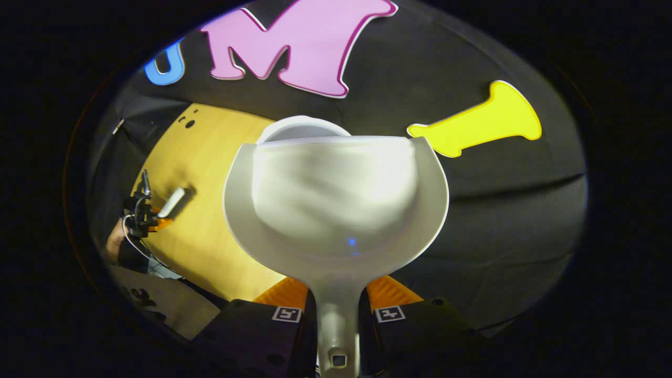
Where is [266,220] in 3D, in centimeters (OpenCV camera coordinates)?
(-7.3, 3.2, 16.1)

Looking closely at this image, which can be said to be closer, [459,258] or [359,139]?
[359,139]

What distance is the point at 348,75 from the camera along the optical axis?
0.237 m

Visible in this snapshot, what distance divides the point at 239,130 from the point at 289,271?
2.073ft

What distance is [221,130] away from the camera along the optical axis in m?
0.507

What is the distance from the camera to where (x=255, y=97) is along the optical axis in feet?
1.263

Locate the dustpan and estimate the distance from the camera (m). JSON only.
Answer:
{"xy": [336, 199], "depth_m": 0.170}

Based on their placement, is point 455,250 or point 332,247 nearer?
point 332,247

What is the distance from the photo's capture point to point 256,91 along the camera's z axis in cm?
34.9

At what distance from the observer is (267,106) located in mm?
429

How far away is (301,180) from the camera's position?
0.173 m

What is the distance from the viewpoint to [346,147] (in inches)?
6.75

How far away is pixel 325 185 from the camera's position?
0.172 m

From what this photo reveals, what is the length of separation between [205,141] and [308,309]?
2.350 feet

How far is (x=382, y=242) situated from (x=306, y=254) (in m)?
0.076

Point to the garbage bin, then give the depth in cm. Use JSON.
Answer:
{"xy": [302, 128], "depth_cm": 34.7}

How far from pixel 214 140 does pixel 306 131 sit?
42.8cm

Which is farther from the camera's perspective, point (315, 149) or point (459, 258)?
point (459, 258)

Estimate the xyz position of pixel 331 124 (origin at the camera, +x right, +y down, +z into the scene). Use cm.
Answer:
(-1.2, -17.5, 35.1)
